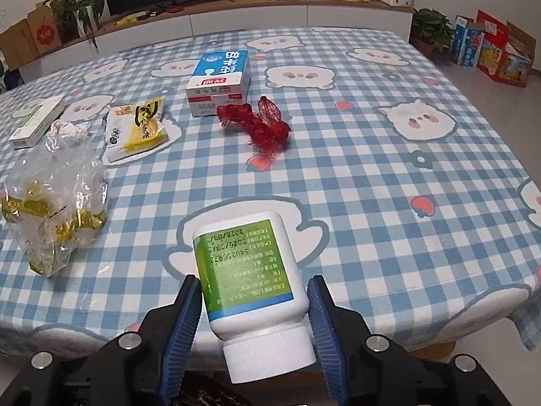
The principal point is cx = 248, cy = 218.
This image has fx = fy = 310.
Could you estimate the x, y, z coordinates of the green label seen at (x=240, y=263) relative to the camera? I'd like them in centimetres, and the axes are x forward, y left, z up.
(11.8, 0.7, -2.1)

